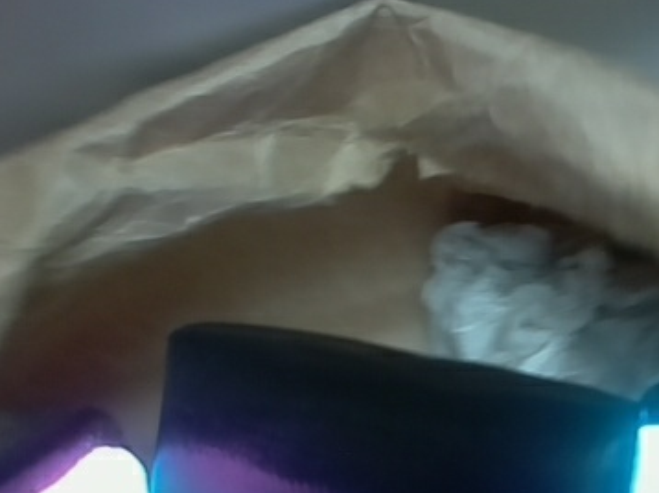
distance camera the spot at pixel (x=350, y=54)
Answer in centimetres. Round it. 8 centimeters
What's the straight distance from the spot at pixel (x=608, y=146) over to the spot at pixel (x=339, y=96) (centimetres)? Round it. 4 centimeters
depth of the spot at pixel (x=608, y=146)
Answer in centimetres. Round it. 6 centimeters
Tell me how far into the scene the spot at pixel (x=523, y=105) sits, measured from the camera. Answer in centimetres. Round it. 7 centimeters
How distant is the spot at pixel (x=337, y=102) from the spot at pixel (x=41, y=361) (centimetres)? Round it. 10 centimeters
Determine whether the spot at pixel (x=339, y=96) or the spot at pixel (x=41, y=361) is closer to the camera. the spot at pixel (x=339, y=96)
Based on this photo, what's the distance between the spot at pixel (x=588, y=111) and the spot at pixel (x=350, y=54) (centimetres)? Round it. 3 centimeters
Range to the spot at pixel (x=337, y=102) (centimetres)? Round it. 8 centimeters
